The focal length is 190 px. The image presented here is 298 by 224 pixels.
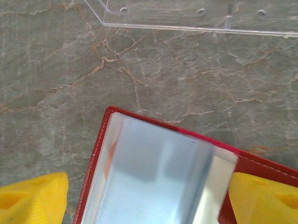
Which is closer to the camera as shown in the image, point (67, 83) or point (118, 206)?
point (118, 206)

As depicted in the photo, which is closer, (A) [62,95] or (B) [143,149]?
(B) [143,149]

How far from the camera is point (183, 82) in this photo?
0.439 feet

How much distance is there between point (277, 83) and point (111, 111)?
11.6cm

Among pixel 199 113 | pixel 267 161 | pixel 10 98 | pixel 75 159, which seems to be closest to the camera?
pixel 267 161

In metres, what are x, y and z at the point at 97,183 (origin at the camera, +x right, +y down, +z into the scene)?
(-0.039, 0.054, 0.142)

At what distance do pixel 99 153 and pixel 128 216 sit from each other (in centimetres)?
4.8

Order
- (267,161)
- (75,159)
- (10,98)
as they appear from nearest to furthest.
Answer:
(267,161) → (75,159) → (10,98)

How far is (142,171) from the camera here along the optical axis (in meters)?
0.12

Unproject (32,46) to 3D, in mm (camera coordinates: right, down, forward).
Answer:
(-114, -64, 183)

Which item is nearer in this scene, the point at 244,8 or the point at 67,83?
the point at 244,8

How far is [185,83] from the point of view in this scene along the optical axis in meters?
0.13

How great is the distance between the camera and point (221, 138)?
0.407ft

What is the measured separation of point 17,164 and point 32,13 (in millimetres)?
150

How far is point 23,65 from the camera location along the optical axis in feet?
0.61

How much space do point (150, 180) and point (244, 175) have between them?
0.195 ft

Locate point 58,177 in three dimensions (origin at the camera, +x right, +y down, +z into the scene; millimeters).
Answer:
(-41, 29, 83)

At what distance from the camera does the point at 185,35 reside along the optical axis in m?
0.14

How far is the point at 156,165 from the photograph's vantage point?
12.2 cm

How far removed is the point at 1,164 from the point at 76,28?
154 millimetres

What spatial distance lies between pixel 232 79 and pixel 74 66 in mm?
129

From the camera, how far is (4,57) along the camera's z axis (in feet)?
0.64

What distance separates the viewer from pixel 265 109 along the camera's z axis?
11.7cm
